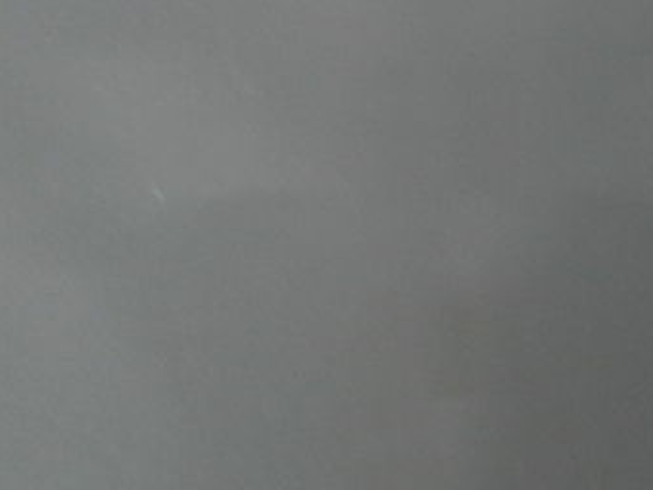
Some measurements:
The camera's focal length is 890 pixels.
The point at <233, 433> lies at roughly 19.7 centimeters from the camera.
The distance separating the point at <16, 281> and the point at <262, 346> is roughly 5.4 centimeters.
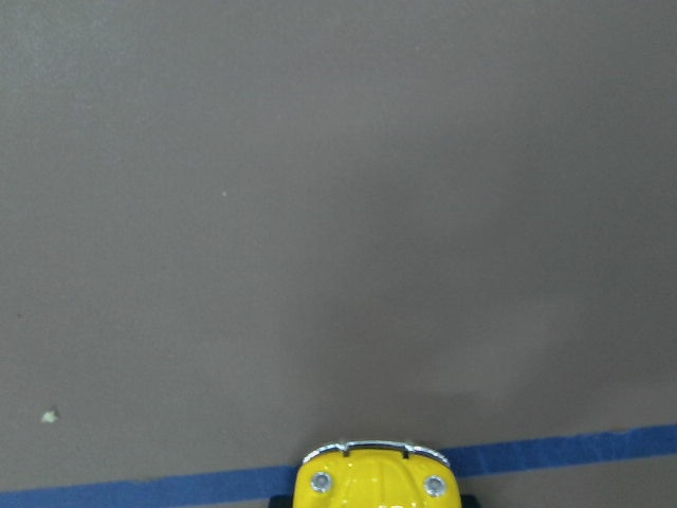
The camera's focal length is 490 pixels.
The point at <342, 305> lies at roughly 15.7 centimeters from the camera.
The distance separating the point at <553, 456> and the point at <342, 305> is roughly 8.4 centimeters.
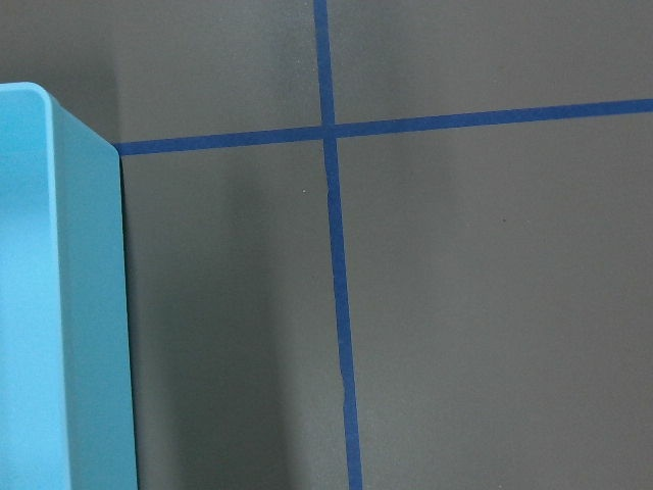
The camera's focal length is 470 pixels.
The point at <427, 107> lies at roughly 36.8 centimeters from the camera.
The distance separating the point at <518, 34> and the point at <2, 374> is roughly 48.2 centimeters.
